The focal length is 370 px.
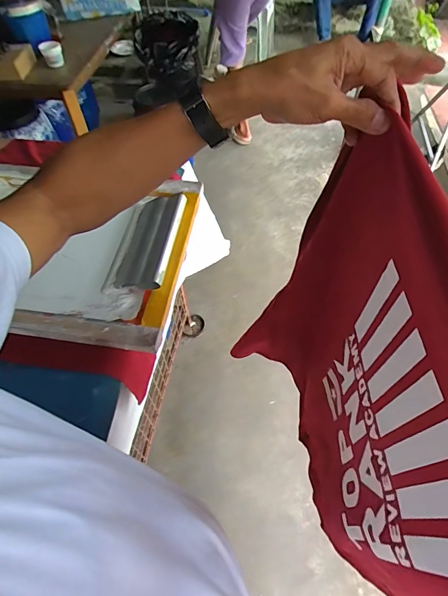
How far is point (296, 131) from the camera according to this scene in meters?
2.63

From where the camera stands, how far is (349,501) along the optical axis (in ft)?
1.59

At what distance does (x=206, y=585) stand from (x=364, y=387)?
0.25 m

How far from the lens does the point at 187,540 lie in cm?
34.3

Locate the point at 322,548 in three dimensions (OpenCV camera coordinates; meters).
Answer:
(0.341, 0.868, 1.281)

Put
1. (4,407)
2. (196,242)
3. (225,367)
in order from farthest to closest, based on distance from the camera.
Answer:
1. (225,367)
2. (196,242)
3. (4,407)

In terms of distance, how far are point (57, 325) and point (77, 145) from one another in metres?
0.42

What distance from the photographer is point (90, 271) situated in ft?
2.69

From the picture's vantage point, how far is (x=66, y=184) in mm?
375

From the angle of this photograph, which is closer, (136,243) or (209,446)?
(136,243)

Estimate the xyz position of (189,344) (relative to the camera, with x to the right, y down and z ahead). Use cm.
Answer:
(-15.8, 21.6, 169.6)

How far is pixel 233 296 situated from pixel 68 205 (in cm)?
153.2

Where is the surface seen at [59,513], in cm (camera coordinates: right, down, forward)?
(-10.2, 13.4, 22.9)

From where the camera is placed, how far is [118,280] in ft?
2.47

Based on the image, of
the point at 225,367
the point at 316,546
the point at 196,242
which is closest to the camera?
the point at 196,242

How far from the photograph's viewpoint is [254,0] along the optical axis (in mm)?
1968

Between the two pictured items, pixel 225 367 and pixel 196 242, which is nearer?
pixel 196 242

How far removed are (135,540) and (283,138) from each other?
2.70 metres

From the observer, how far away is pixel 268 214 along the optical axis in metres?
2.19

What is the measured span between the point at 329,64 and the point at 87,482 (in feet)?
1.28

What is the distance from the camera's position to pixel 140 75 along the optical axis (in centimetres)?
244.3

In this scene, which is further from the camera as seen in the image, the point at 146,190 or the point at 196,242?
the point at 196,242
